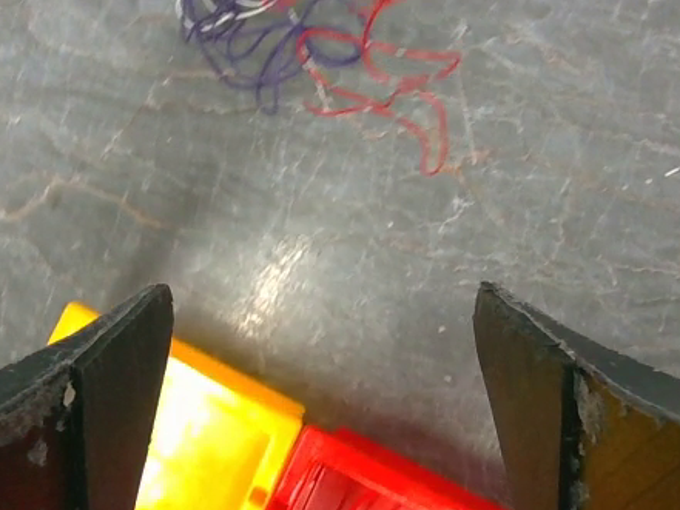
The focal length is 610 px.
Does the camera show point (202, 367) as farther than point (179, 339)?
No

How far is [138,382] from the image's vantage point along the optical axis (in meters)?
0.124

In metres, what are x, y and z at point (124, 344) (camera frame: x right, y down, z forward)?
(-0.041, 0.017, 0.115)

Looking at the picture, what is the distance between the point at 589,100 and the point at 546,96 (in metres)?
0.023

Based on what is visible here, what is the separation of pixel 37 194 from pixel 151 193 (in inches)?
2.95

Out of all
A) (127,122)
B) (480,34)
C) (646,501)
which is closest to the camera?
(646,501)

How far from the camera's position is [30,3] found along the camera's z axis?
1.247 feet

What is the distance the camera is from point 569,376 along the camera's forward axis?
9.5 cm

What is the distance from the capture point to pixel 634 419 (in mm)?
76

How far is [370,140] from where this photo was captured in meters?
0.340

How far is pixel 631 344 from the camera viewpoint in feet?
1.021

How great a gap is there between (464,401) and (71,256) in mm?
241

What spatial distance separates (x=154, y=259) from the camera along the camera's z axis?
13.77 inches

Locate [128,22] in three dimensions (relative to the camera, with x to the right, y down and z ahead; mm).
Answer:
(-133, -146, 369)

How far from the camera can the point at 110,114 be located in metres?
0.364

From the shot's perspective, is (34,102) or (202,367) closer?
(202,367)

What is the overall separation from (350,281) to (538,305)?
10.0 cm

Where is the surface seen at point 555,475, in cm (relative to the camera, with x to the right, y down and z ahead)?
(3.6, 3.7, 10.2)

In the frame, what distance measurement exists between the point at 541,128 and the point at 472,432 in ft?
0.547

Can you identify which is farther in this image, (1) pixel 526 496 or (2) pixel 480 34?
(2) pixel 480 34

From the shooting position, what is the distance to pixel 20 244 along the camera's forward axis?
362mm

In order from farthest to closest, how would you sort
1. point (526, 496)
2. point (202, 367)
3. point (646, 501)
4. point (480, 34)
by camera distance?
1. point (480, 34)
2. point (202, 367)
3. point (526, 496)
4. point (646, 501)

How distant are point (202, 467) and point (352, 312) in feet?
0.384
